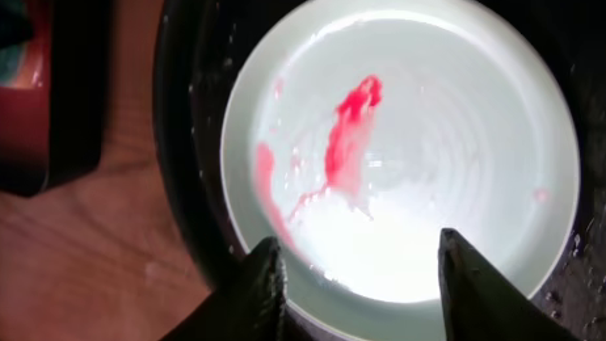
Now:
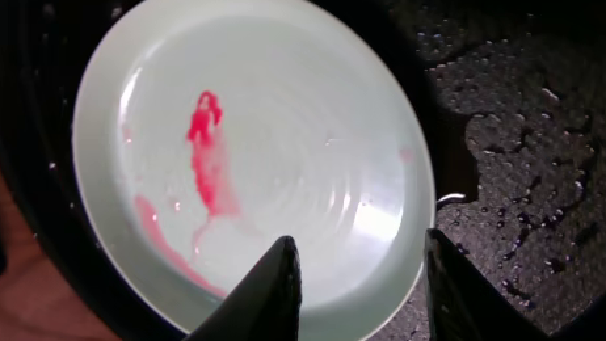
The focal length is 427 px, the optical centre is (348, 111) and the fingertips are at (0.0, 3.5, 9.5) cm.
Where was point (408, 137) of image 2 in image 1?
[554, 182]
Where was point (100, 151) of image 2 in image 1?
[251, 95]
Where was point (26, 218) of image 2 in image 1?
[155, 126]
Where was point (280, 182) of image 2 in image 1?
[409, 179]
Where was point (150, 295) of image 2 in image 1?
[244, 235]
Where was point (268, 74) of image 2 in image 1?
[440, 82]
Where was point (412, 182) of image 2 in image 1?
[539, 223]
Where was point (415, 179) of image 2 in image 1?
[543, 221]
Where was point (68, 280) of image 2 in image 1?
[168, 194]
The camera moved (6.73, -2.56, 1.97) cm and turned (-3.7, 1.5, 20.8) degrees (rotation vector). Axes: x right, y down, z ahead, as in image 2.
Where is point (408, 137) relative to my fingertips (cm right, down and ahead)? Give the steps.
Match in image 1: (554, 182)
Lens distortion: small
Without the rotation = (554, 182) rotated by (3.7, -1.5, -20.8) degrees = (547, 80)
Parallax in x = 547 − 408 = 139 px
Pixels from centre = 547 − 348 = 199 px
Depth = (focal length × move right − pixels from centre × move ahead) / parallax = (427 × 6.73 − 199 × 1.97) / 139 = (2873.71 − 392.03) / 139 = 2481.68 / 139 = 17.9 cm
Right of the camera = (x − centre x) × depth / focal length = (408 − 348) × 17.9 / 427 = 2.5 cm
Down from the camera = (y − centre y) × depth / focal length = (137 − 111) × 17.9 / 427 = 1.1 cm
From the fingertips = (right, down, depth) − fingertips = (2.5, 1.1, 17.9) − (0.0, 3.5, 9.5) = (2.5, -2.4, 8.4) cm
Is that point where the fingertips would close? no
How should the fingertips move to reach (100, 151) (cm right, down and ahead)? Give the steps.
Match in image 1: (251, 95)
Lens distortion: small
Without the rotation = (251, 95) rotated by (3.7, -1.5, -20.8) degrees = (235, 106)
Parallax in x = 235 − 100 = 135 px
Pixels from centre = 235 − 348 = -113 px
Depth = (focal length × move right − pixels from centre × move ahead) / parallax = (427 × 6.73 − (-113) × 1.97) / 135 = (2873.71 − (-222.61)) / 135 = 3096.32 / 135 = 22.9 cm
Right of the camera ≈ -13.5 cm
Down from the camera ≈ 2.2 cm
From the fingertips = (right, down, depth) − fingertips = (-13.5, 2.2, 22.9) − (0.0, 3.5, 9.5) = (-13.5, -1.3, 13.4) cm
Is that point where the fingertips would close? no
